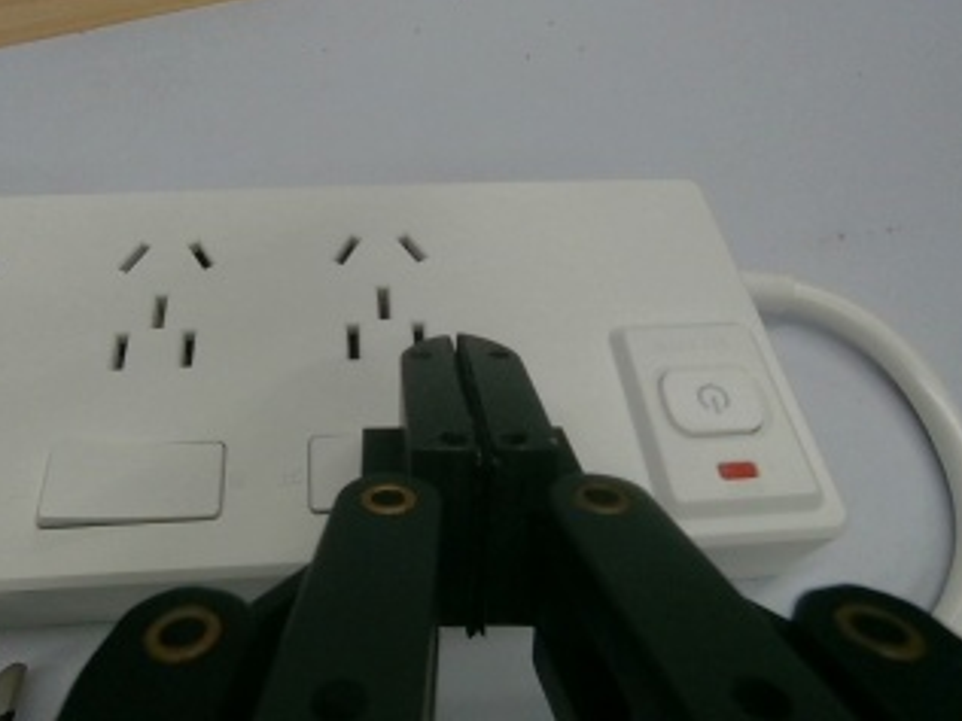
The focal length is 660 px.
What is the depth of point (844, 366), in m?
0.15
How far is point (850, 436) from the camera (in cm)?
14.5
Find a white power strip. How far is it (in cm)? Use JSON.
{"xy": [65, 381], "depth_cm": 12.0}
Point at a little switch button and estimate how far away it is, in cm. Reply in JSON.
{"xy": [710, 393], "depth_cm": 12.0}
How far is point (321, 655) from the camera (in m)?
0.05
